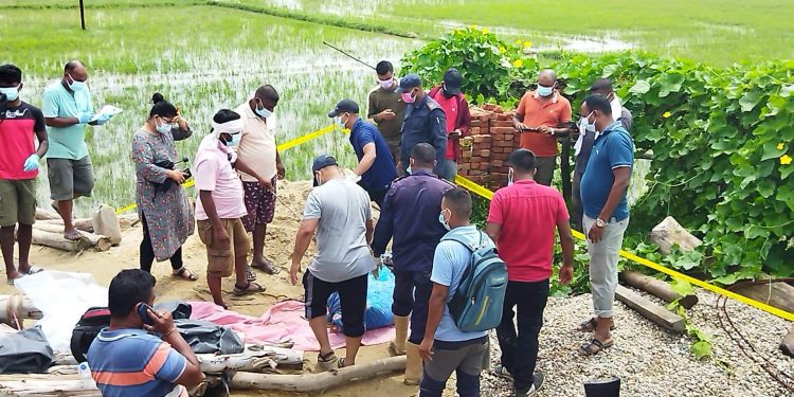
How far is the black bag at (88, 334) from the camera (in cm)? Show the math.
Edges: (106, 307), (74, 358)
Real span ~ 33.8 cm
Apparent span = sqrt((106 - 74)**2 + (358 - 307)**2) = 60 px
Focal length ~ 750 px
Depth = focal length * real span / apparent span = 750 * 33.8 / 60 = 422.5 cm
